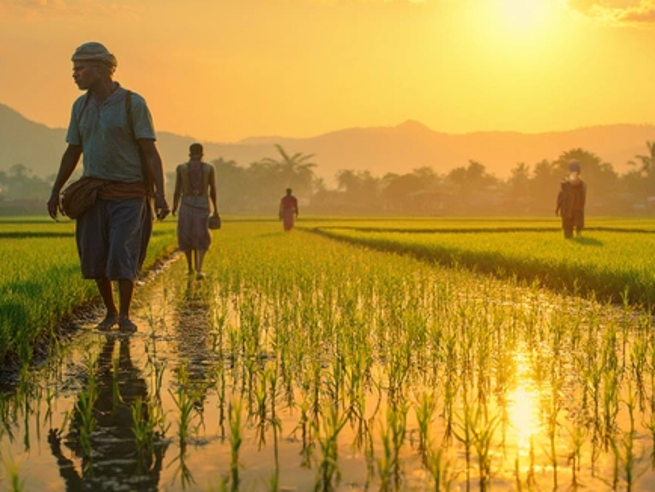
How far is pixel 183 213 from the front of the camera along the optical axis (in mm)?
11595

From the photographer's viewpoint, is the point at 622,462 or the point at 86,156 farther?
the point at 86,156

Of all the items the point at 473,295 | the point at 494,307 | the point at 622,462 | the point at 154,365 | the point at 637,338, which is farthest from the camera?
the point at 473,295

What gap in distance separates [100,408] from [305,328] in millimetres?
2921

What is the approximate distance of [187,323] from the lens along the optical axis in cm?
766

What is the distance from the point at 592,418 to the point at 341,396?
117 centimetres

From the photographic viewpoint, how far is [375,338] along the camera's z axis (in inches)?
261

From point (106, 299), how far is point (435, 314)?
2654 mm

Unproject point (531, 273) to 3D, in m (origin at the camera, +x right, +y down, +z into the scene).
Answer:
(2.79, 0.38, 12.96)

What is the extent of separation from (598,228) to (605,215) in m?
47.8

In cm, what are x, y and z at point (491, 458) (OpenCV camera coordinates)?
(61, 79, 349)

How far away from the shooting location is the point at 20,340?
19.5 feet

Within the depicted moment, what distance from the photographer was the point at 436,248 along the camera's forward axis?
55.5 feet

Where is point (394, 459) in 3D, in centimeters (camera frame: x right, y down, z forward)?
(23, 72, 316)

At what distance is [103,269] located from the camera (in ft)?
23.9

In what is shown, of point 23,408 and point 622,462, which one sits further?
point 23,408

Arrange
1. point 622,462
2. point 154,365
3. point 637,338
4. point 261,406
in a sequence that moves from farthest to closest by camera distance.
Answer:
point 637,338 > point 154,365 > point 261,406 > point 622,462

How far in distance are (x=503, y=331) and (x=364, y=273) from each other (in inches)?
202

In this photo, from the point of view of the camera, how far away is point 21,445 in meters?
3.71

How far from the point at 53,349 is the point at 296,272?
18.1 feet

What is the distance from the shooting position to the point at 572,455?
11.3 ft

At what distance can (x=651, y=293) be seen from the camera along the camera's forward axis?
931cm
